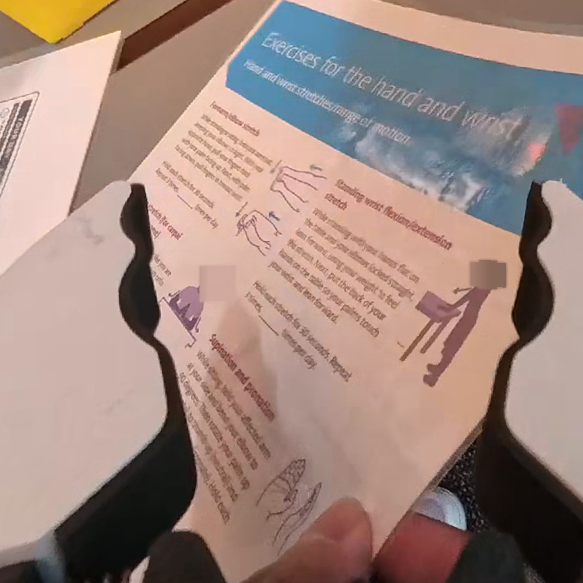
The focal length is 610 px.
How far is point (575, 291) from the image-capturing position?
0.091m

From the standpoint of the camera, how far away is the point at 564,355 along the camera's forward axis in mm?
81

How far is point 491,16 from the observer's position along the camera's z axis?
216 millimetres

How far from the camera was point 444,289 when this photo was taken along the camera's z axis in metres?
0.186

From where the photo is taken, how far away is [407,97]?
0.733ft

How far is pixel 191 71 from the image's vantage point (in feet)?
0.950
